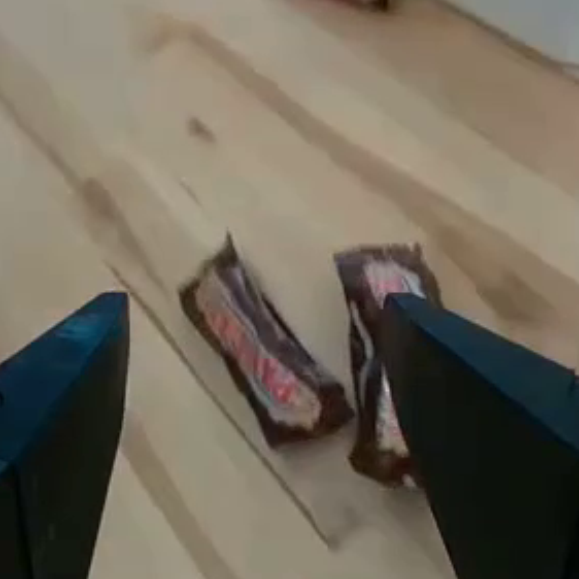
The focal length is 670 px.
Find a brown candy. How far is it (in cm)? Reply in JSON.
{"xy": [291, 392], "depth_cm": 25.4}
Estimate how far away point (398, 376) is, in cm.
10.2
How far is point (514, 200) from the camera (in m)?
0.295
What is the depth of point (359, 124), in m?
0.337
